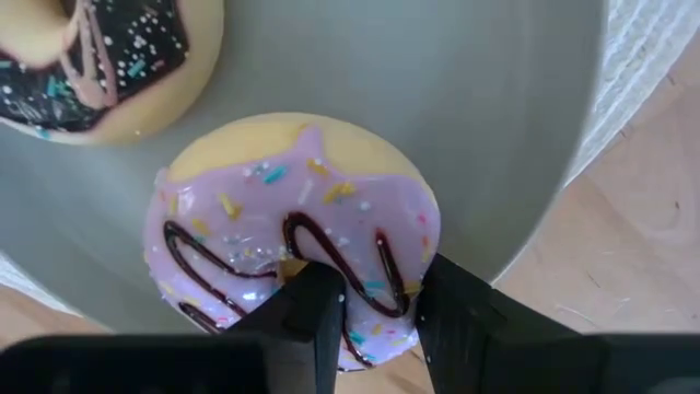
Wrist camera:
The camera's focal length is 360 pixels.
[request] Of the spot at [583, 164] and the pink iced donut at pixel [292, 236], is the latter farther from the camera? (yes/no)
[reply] no
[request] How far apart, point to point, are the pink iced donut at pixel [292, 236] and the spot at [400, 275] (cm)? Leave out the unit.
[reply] 2.7
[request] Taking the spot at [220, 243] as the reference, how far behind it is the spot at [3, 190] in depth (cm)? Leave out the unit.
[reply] 3.5
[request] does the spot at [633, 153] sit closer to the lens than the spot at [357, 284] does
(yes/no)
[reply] no
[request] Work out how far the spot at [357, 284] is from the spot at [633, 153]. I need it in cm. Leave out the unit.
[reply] 9.5
